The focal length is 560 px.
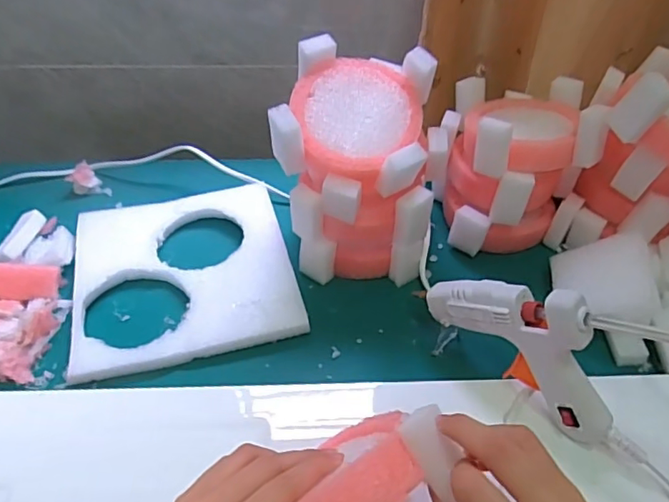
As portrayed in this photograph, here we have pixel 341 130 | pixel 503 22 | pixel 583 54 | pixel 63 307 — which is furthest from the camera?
pixel 503 22

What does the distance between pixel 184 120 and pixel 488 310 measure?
1.627ft

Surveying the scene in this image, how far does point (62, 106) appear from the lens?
2.309 ft

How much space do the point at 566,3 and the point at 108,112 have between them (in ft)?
1.771

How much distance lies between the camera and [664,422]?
38.2 centimetres

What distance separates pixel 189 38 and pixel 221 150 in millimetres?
139

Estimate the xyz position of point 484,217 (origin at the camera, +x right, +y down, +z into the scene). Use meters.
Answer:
(0.130, -0.029, 0.483)

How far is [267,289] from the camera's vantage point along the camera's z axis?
457mm

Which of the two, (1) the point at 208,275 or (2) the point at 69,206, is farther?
(2) the point at 69,206

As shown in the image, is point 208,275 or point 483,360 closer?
point 483,360

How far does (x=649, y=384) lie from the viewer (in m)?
0.406

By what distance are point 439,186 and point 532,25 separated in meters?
0.185

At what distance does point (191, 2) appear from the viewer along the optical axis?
632 millimetres

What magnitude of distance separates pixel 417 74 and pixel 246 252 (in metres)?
0.203

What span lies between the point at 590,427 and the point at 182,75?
0.581 meters

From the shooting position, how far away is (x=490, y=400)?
1.309 ft

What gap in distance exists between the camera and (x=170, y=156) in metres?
0.569

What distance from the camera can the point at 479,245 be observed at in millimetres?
496

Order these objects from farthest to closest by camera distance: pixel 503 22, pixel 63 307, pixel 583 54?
pixel 503 22 → pixel 583 54 → pixel 63 307

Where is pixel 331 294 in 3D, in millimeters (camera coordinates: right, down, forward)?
(-3, 37, 478)

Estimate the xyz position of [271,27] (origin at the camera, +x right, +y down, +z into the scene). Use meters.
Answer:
(-0.074, -0.266, 0.671)

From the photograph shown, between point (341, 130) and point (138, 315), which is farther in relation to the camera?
point (138, 315)

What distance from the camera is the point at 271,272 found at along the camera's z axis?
46.8cm
